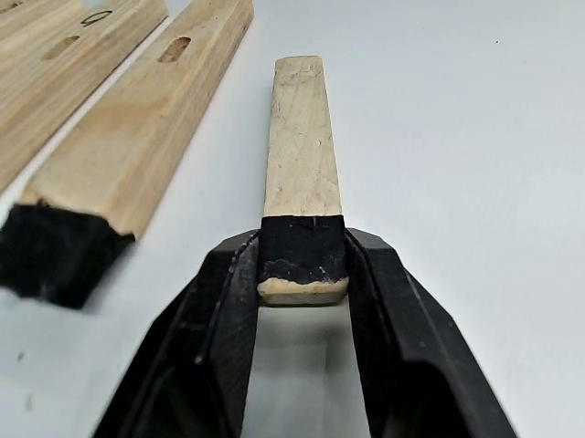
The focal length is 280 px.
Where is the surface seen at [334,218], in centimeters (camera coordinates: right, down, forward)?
(1.3, -0.4, 9.4)

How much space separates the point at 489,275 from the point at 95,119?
0.571ft

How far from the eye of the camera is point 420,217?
0.11m

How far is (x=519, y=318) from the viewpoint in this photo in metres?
0.09

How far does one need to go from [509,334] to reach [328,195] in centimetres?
7.4

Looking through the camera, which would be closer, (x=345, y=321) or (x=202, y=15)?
(x=345, y=321)

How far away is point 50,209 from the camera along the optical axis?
92mm

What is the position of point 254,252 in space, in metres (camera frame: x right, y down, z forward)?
(-0.013, 0.007, 0.084)

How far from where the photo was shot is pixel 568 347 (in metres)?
0.09

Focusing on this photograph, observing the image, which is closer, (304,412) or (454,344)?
(454,344)

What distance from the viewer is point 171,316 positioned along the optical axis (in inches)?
2.39

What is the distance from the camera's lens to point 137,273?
0.10 meters

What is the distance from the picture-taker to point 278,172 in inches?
4.30

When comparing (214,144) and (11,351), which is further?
(214,144)

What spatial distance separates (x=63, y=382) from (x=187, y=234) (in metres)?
0.06

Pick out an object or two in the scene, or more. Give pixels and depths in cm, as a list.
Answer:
- short crossbar (301,137): 12.0 cm

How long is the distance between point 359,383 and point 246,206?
79mm

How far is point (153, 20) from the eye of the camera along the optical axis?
23.1 cm
